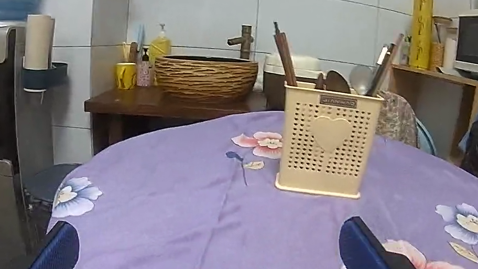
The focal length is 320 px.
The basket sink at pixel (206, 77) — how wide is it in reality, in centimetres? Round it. 14cm
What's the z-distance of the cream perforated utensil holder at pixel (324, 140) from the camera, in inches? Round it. 17in
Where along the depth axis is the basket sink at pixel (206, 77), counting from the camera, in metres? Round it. 1.02m
